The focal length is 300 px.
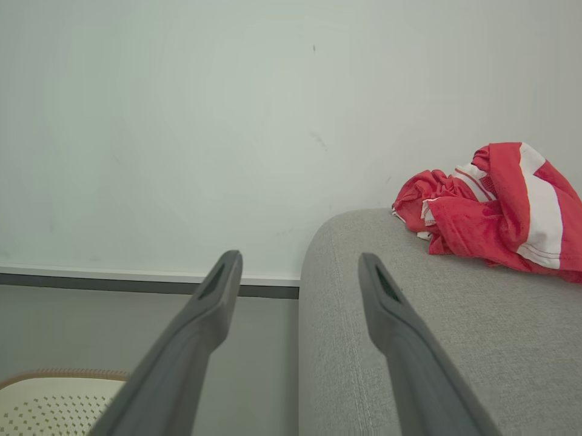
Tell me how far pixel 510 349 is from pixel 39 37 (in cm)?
82.3

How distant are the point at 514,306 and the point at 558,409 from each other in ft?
0.328

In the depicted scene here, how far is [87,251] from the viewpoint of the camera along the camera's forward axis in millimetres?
735

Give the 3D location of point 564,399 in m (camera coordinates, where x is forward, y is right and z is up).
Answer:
(0.201, 0.199, -0.133)

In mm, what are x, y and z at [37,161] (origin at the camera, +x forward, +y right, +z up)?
(634, -536, 119)

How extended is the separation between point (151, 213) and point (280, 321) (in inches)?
15.26

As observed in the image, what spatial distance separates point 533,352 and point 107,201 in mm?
766

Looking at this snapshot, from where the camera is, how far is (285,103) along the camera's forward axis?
22.47 inches

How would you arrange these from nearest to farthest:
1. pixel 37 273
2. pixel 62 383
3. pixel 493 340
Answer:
pixel 493 340, pixel 62 383, pixel 37 273

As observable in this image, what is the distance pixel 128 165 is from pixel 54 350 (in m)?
0.412

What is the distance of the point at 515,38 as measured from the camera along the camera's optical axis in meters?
0.506

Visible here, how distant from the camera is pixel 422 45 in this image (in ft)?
1.699

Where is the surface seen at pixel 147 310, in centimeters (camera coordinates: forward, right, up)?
(72.9, -34.7, -22.4)

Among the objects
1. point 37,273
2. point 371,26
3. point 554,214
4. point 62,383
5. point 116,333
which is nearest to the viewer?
point 554,214

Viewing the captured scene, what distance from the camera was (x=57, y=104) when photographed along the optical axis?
0.580 meters

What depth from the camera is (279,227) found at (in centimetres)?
69.7

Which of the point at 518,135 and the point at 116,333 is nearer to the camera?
the point at 518,135

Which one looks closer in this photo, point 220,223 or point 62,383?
point 62,383

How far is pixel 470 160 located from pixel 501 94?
0.444ft

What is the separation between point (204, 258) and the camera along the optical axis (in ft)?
2.431

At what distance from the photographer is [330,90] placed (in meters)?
0.558

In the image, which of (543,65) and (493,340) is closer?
(493,340)

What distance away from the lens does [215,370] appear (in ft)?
1.937
